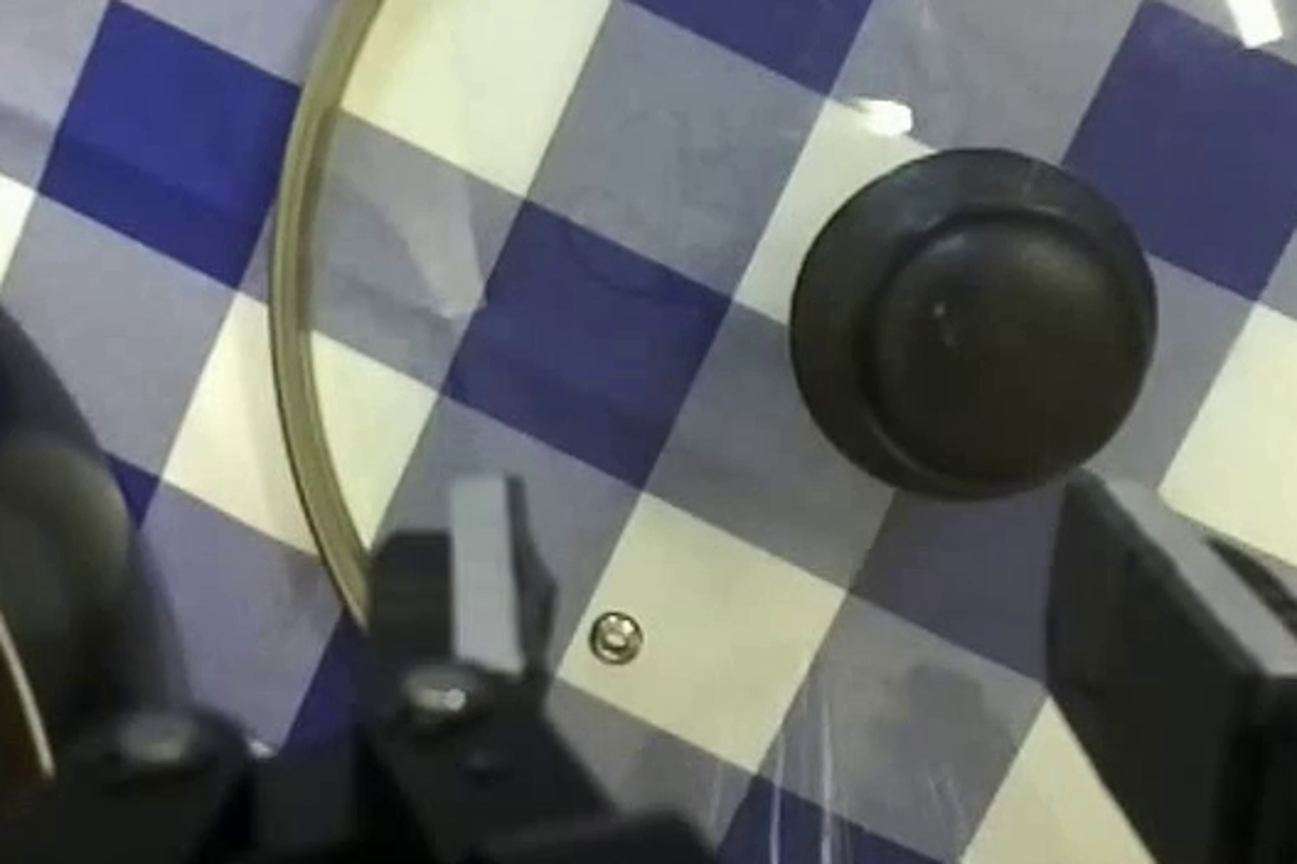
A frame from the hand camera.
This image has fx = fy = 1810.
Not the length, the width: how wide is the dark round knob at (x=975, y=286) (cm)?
5.8 centimeters
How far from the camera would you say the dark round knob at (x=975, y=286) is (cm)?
28.4 centimeters
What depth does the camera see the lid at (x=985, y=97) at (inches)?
13.0 inches
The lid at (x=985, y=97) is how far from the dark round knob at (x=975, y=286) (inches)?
2.4 inches
